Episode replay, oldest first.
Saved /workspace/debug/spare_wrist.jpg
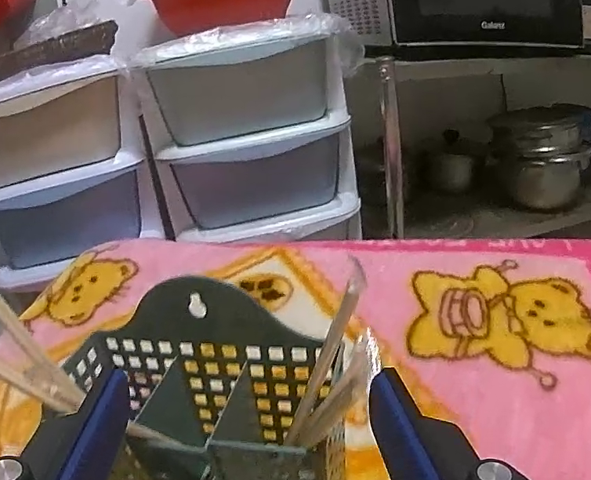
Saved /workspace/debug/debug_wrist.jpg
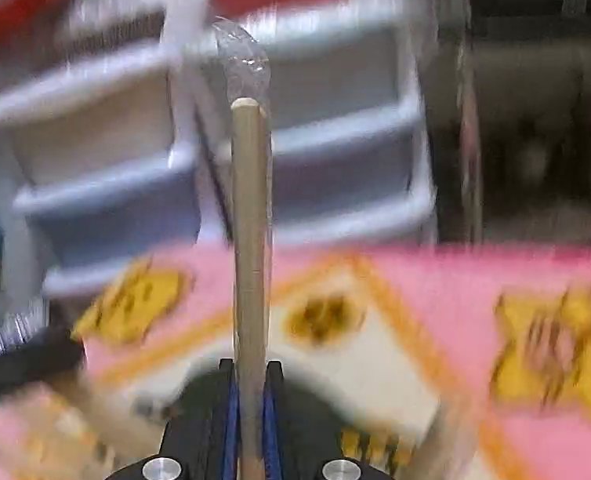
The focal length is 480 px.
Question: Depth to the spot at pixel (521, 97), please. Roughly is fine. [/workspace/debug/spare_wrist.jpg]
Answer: About 1253mm.

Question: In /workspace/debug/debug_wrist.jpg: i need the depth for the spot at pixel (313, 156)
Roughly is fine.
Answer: About 715mm.

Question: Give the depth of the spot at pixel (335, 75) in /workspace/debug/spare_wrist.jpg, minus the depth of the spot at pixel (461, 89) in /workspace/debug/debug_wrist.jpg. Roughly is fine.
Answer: 137mm.

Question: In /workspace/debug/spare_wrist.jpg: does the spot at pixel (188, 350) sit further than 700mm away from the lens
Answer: No.

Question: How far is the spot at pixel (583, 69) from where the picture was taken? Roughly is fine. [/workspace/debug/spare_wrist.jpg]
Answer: About 840mm.

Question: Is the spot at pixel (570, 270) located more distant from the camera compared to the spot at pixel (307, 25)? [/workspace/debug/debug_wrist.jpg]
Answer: No.

